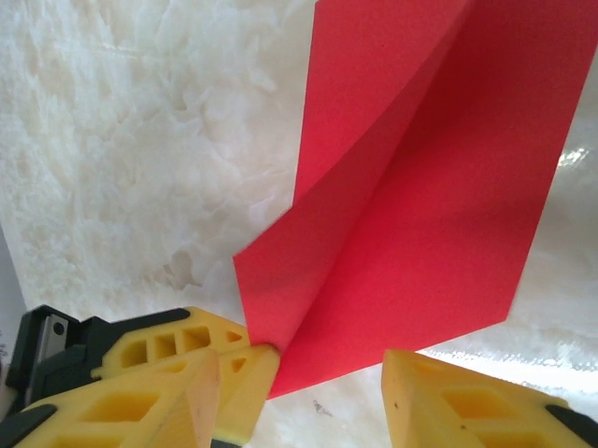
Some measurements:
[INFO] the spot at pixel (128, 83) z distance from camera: 24 cm
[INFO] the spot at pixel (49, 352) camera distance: 15 cm
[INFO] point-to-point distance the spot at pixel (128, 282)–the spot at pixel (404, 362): 29 cm
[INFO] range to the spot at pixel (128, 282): 31 cm
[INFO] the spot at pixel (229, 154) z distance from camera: 19 cm
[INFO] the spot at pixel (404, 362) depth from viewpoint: 8 cm
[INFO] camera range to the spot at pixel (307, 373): 18 cm
